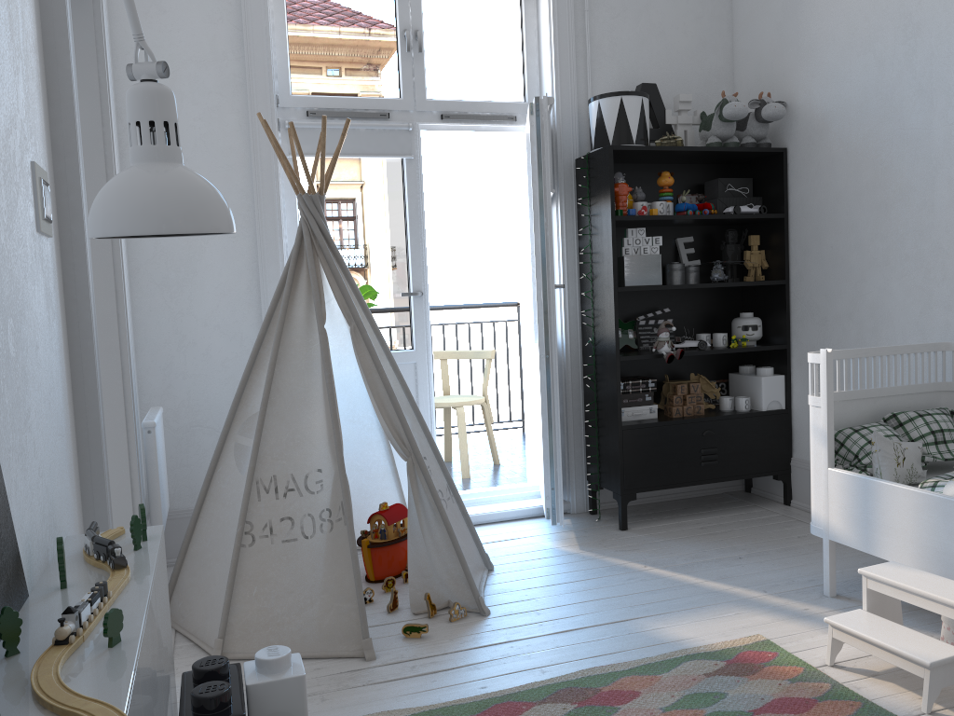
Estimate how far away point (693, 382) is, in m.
3.920
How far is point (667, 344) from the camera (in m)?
3.609
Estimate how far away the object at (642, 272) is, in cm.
372.4
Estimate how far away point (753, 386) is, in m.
3.928
